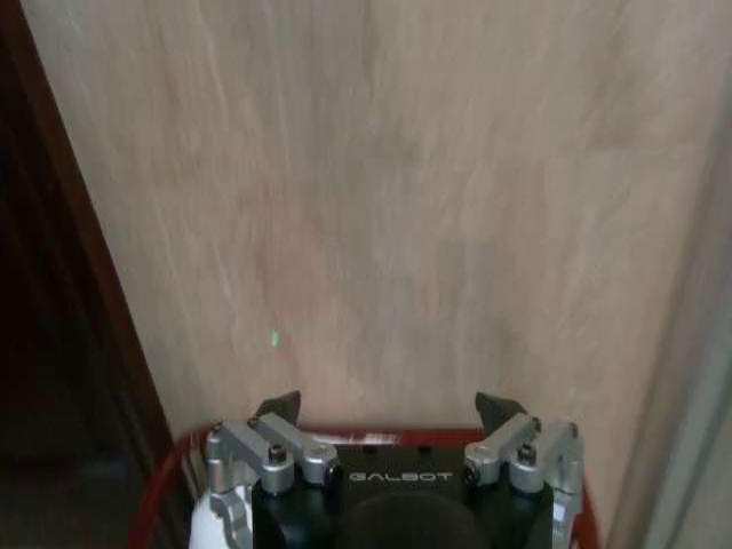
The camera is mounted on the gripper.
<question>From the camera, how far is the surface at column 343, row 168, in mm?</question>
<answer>Around 319 mm</answer>
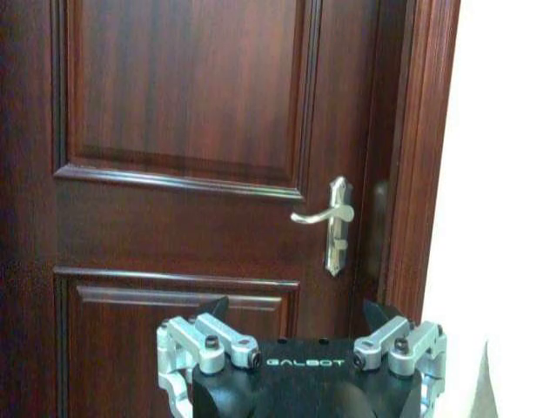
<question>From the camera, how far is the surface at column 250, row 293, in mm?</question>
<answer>Around 539 mm</answer>
